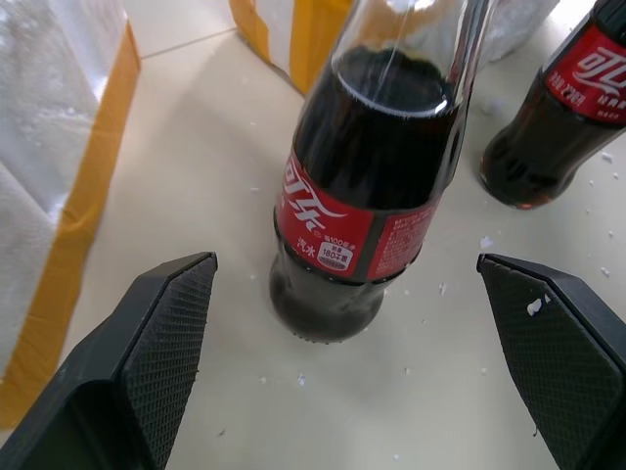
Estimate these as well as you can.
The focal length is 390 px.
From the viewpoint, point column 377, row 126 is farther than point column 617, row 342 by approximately 0.035m.
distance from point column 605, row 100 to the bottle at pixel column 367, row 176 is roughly 0.152m
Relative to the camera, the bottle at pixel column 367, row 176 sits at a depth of 0.103m.
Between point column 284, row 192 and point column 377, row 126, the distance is 0.042m.
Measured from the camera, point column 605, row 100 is 0.178m away.
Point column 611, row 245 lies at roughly 0.244m from the camera.
